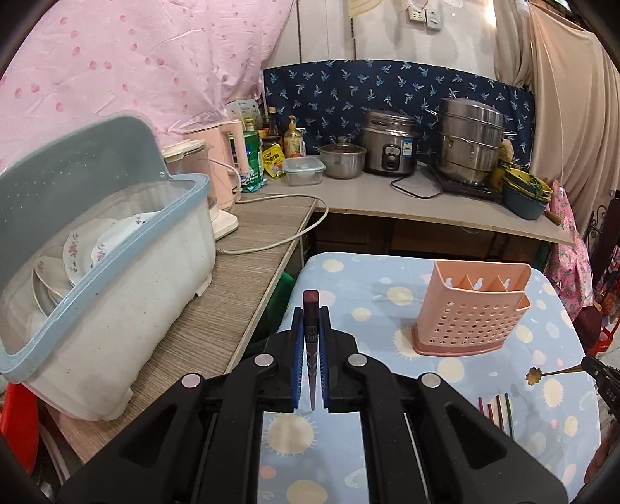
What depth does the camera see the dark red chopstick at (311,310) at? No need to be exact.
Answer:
11cm
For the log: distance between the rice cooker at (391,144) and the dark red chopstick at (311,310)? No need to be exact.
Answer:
88cm
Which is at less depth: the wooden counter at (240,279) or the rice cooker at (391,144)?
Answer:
the wooden counter
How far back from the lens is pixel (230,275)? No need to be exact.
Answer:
42cm
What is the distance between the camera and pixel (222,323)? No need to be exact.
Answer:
33cm
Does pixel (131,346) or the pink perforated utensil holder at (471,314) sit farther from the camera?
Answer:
the pink perforated utensil holder at (471,314)
